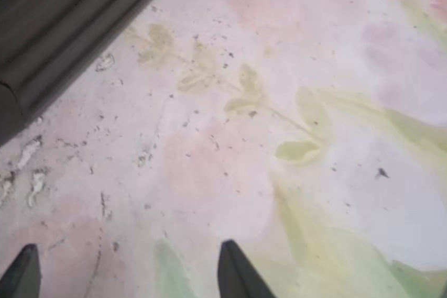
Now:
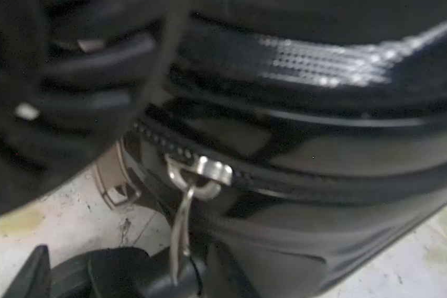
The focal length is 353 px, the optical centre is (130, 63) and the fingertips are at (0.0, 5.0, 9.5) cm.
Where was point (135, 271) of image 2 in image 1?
out of view
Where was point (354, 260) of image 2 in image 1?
[35, 74]
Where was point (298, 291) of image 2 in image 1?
[8, 115]
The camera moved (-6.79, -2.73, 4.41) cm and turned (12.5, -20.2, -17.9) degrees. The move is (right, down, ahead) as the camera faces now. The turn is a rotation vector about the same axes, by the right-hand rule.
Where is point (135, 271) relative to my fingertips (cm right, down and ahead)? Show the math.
Same point in image 1: out of view, so can't triangulate
Depth ≈ 13.0 cm
Right of the camera ≈ 0.2 cm
Down from the camera ≈ 7.2 cm
Offset = (right, down, depth) - fingertips = (0.2, 7.2, 13.0) - (0.0, 5.0, 9.5) = (0.2, 2.2, 3.5) cm
Between the fingers? no
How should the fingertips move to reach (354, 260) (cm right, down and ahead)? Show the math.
Same point in image 1: (35, 74)
Lens distortion: small
Corrected for the turn = (35, 74) rotated by (-12.5, 20.2, 17.9) degrees = (149, 140)
Disparity in x = 149 - 354 = -205 px
Pixels from centre = 149 - 130 = 19 px
Depth = (focal length · move right - pixels from centre · move ahead) / disparity = (353 · (-6.79) - 19 · 4.41) / (-205) = (-2396.87 - 83.79) / (-205) = -2480.66 / (-205) = 12.1 cm
Right of the camera ≈ 7.7 cm
Down from the camera ≈ 6.3 cm
Offset = (right, down, depth) - fingertips = (7.7, 6.3, 12.1) - (0.0, 5.0, 9.5) = (7.7, 1.3, 2.6) cm
Between the fingers? no
